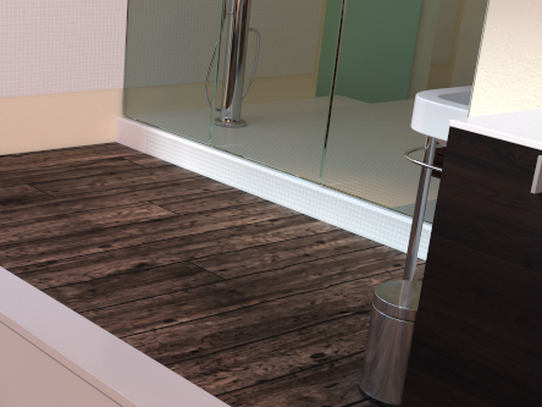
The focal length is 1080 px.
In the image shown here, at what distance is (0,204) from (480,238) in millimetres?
2576

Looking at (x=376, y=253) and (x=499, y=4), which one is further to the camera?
(x=376, y=253)

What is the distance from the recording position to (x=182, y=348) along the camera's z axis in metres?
2.96

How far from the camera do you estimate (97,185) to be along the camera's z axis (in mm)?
4454

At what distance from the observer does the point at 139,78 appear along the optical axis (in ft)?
16.5

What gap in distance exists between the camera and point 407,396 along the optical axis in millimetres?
2114

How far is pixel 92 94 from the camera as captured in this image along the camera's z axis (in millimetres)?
5032

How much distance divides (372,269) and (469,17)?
89 cm

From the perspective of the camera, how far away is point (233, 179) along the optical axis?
4582 millimetres

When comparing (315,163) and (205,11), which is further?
(205,11)

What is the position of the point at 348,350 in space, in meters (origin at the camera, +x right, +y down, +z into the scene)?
(0.22, 0.41, 3.05)

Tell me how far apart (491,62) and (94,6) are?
294 cm

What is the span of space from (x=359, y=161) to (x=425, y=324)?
2059 mm

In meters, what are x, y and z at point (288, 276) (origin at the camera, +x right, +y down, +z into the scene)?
(0.06, 0.24, 3.59)

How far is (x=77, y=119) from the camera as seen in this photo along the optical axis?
5014mm

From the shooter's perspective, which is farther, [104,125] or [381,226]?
[104,125]

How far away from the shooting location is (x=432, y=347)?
204 cm

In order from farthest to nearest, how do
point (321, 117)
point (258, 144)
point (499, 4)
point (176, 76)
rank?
point (176, 76), point (258, 144), point (321, 117), point (499, 4)

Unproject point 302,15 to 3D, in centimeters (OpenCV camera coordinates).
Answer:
(12, -71, 419)

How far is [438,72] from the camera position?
12.3ft

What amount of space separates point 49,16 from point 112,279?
5.81 ft

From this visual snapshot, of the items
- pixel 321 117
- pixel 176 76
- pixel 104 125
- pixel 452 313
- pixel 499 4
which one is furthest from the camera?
pixel 104 125

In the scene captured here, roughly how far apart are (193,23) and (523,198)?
303 centimetres
